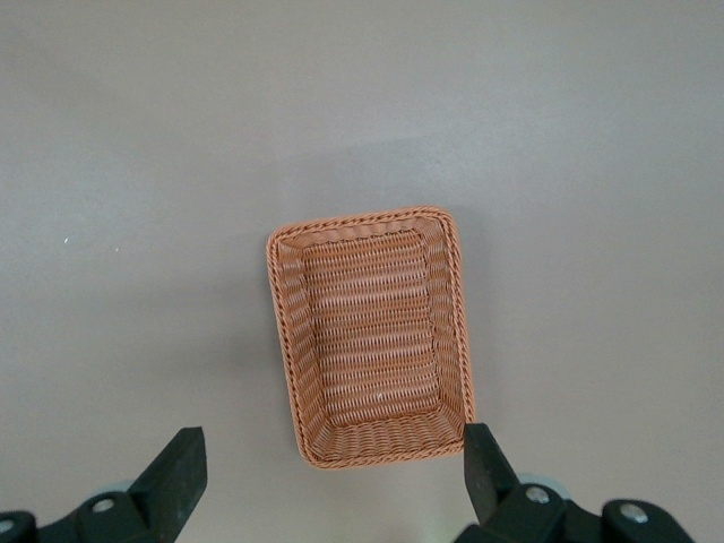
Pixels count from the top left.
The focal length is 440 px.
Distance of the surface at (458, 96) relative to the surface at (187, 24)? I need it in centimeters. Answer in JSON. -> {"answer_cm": 35.7}
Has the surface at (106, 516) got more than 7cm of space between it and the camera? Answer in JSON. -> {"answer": true}
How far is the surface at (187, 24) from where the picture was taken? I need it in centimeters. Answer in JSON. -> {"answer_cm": 55.1}
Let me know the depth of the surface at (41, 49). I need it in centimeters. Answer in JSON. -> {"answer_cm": 56.0}
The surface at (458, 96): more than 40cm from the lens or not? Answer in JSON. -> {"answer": true}
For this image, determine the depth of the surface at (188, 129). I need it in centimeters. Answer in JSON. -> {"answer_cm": 57.0}
